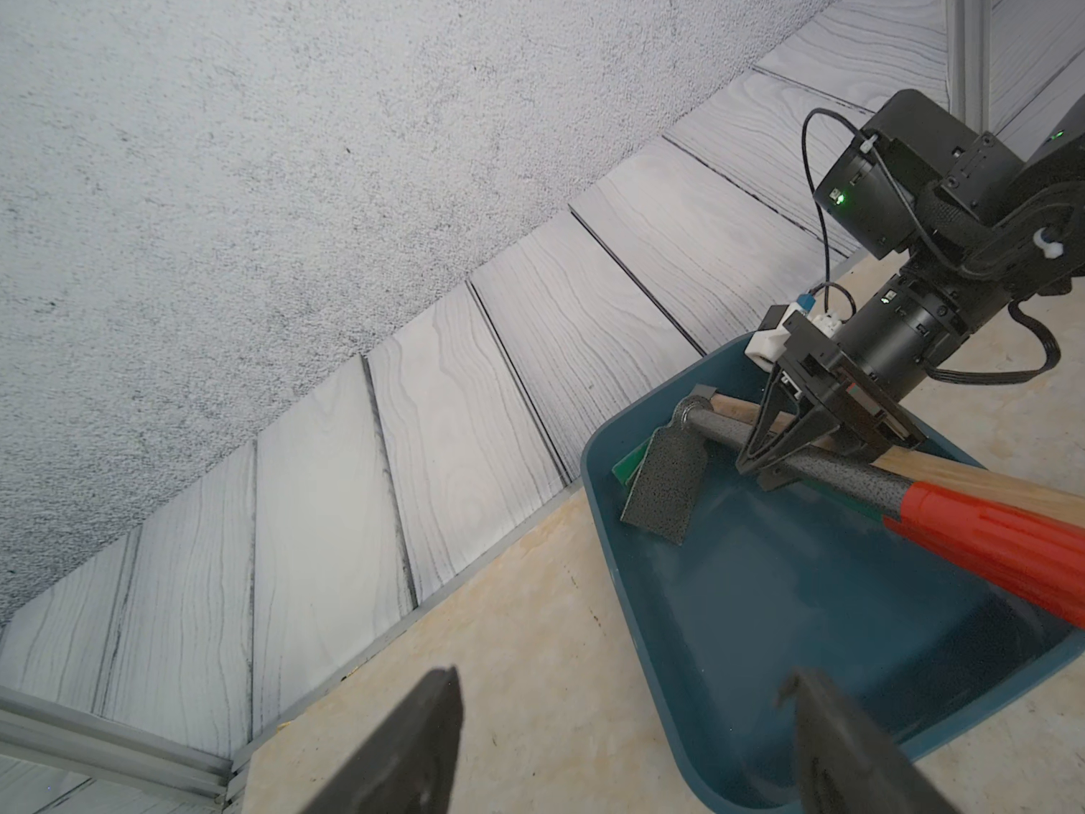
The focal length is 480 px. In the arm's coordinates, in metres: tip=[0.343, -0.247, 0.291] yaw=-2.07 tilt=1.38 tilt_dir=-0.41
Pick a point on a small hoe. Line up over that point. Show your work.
Small hoe: at (829, 470)
Spot straight below the gripper: below the picture
Offset right in the picture: about 0.076 m
Offset up in the picture: about 0.168 m
Picture right, in the arm's axes = (cos(yaw), sin(yaw)) = (cos(-2.07), sin(-2.07)) = (-0.479, -0.878)
Picture up, in the arm's axes = (-sin(yaw), cos(yaw)) = (0.878, -0.479)
Move = offset right * picture right + offset up * picture up = 0.076 * (-0.479, -0.878) + 0.168 * (0.878, -0.479) = (0.111, -0.147) m
Goal = tip + move = (0.343, -0.247) + (0.111, -0.147) = (0.454, -0.394) m
Length of the move = sqrt(0.111^2 + (-0.147)^2) = 0.184 m
Lined up before the move (within 0.02 m)? 0.184 >= 0.02, so no
